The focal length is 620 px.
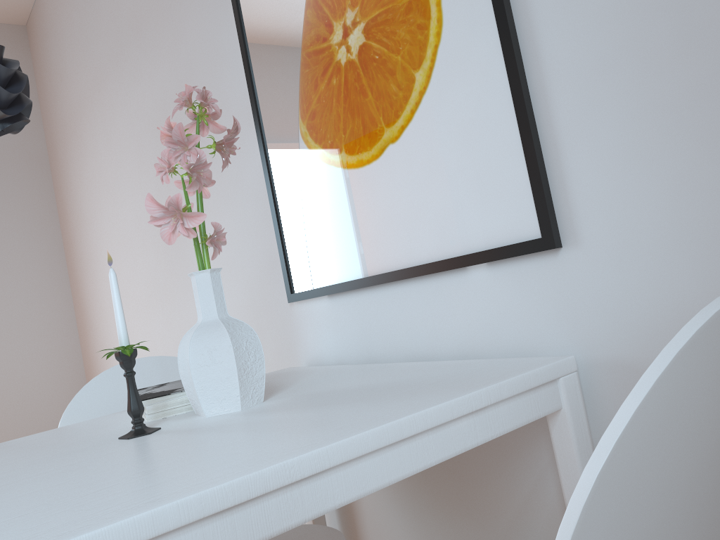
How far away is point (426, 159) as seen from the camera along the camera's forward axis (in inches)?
45.2

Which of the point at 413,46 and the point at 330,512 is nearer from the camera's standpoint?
the point at 413,46

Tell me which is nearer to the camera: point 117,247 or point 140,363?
point 140,363

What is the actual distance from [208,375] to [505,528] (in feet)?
1.96

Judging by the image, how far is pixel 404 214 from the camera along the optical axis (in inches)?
47.8

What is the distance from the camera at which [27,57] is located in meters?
3.49

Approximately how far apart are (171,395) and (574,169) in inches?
30.5

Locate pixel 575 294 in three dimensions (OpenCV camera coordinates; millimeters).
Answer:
(356, 49, 948)

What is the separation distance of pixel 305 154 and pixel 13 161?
2565 mm

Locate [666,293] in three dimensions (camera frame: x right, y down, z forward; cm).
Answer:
(44, 4, 84)

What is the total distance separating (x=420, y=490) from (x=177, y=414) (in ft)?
1.74

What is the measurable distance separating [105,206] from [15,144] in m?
1.04

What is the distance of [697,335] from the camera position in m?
0.42

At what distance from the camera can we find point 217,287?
1.07 m

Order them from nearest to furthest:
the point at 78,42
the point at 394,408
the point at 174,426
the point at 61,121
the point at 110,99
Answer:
the point at 394,408 → the point at 174,426 → the point at 110,99 → the point at 78,42 → the point at 61,121

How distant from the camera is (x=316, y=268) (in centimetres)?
148

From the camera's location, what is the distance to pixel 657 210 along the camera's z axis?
2.74 feet

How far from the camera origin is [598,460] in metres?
0.38

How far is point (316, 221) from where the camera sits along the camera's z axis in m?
1.45

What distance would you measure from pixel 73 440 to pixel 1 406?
2495mm

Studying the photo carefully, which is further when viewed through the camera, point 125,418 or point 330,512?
point 330,512

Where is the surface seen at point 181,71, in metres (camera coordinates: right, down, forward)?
(-0.50, -0.60, 1.96)

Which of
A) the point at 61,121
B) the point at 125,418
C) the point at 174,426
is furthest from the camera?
the point at 61,121
